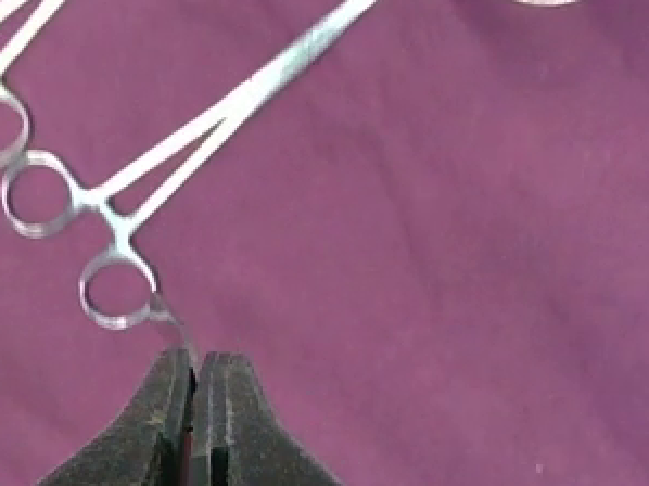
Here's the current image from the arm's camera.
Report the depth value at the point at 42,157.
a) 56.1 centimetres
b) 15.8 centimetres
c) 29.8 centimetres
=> c
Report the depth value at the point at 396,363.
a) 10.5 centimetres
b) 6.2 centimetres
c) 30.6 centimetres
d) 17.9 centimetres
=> c
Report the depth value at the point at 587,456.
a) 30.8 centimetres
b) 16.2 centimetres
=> a
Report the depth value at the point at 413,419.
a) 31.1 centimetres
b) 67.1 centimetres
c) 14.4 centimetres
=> a
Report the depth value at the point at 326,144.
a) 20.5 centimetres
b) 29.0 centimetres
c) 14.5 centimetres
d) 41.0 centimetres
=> b
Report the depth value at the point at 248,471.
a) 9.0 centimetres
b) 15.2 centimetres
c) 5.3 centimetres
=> a
